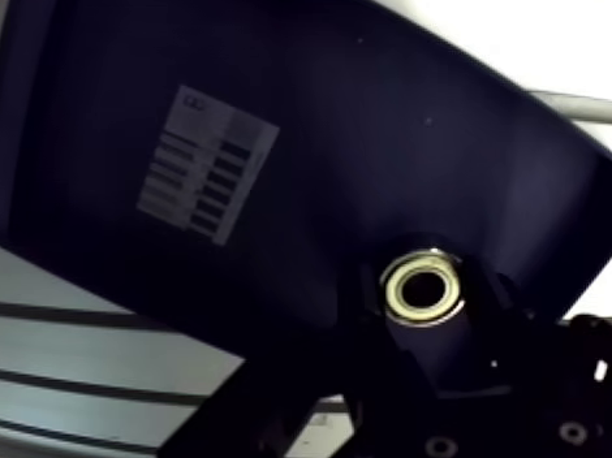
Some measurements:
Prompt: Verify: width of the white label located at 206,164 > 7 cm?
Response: no

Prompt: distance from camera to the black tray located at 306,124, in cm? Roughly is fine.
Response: 16 cm

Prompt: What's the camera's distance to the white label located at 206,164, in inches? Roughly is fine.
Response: 6 in

